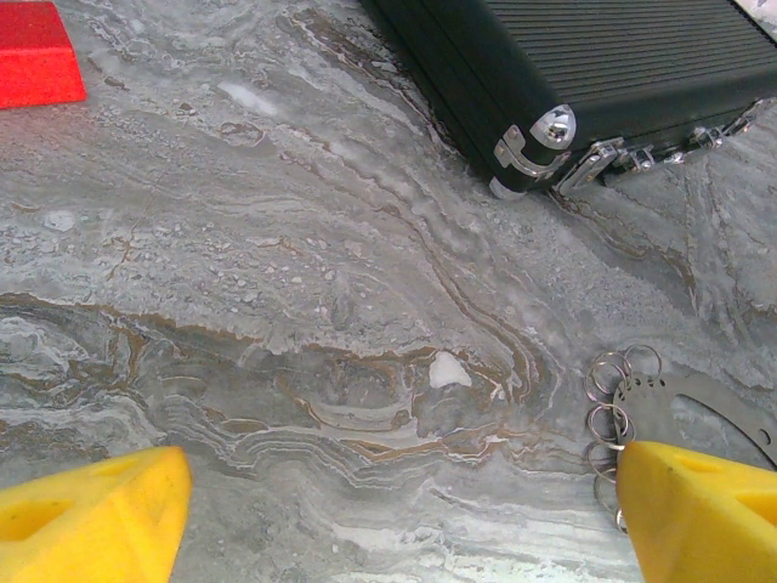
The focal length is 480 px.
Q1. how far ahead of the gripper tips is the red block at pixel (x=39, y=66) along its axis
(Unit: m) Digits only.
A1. 0.150

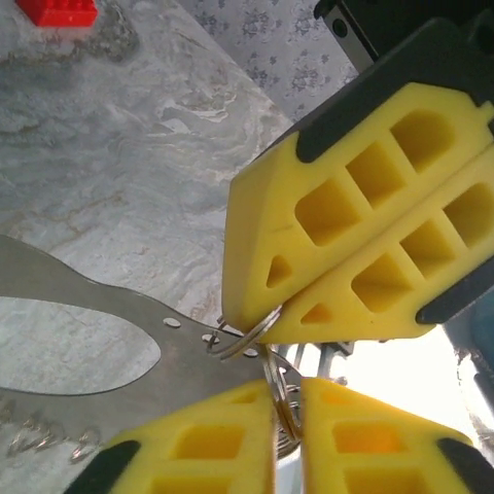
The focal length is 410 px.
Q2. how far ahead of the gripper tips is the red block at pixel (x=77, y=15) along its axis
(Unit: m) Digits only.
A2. 0.364

